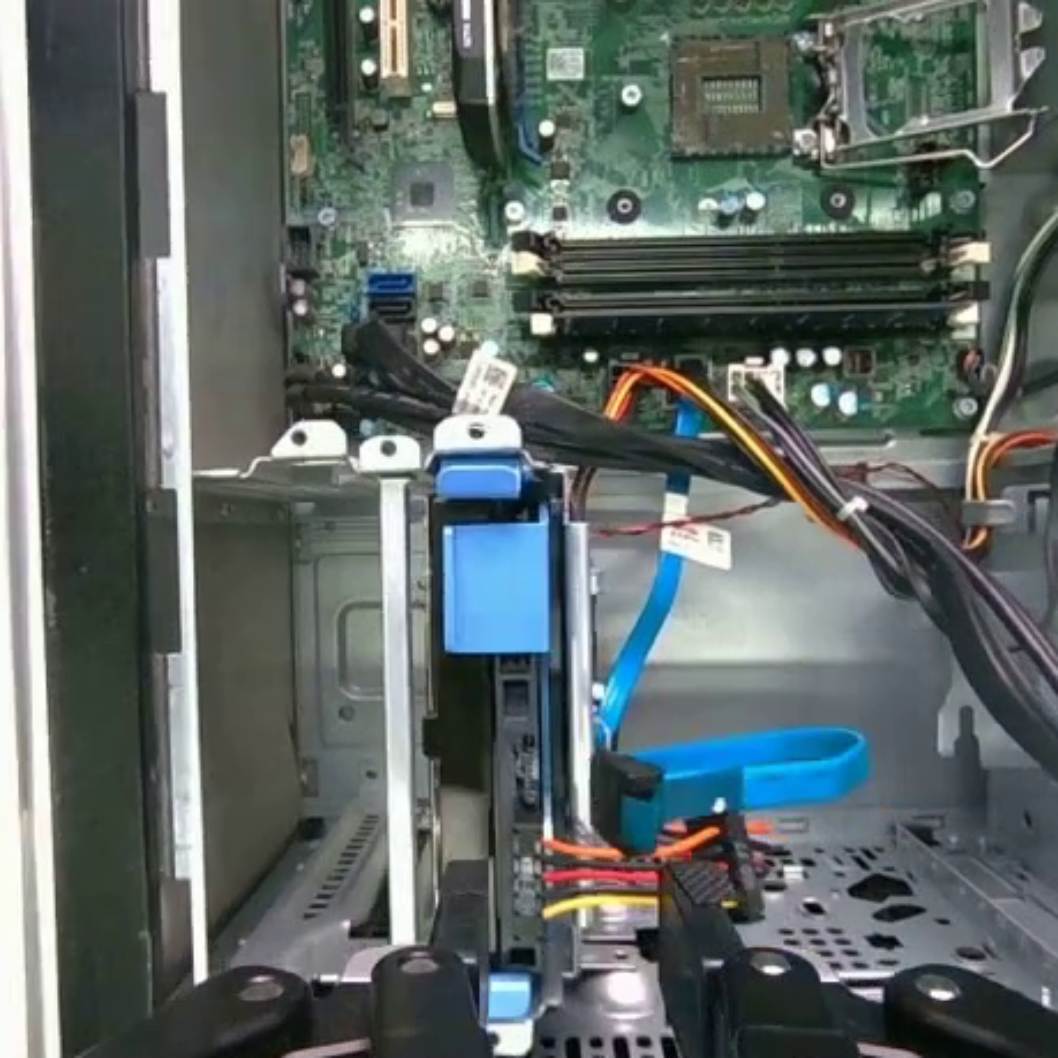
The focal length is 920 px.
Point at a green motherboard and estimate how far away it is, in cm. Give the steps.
Pixel: (660, 100)
Edges: (289, 208), (980, 208)
Span in pixels = 980 − 289 = 691 px
Real span ≈ 24.4 cm
Depth = focal length × real span / span in pixels = 920 × 24.4 / 691 = 32.5 cm
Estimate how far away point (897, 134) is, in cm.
30.6
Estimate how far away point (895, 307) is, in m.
0.30
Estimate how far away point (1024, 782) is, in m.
0.31
